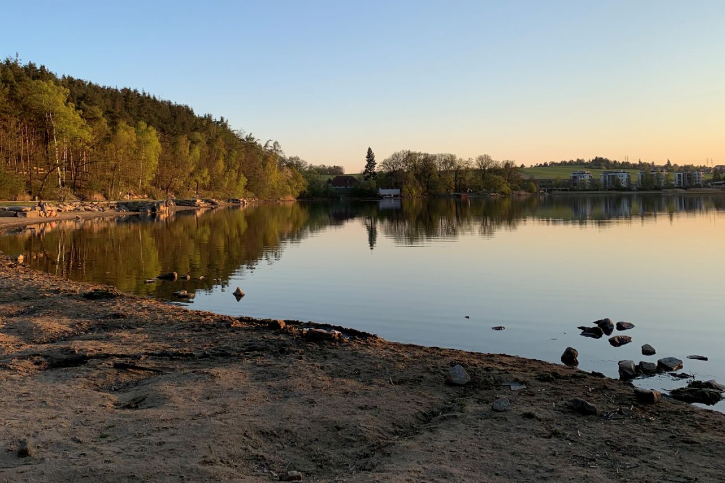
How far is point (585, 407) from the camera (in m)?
7.484
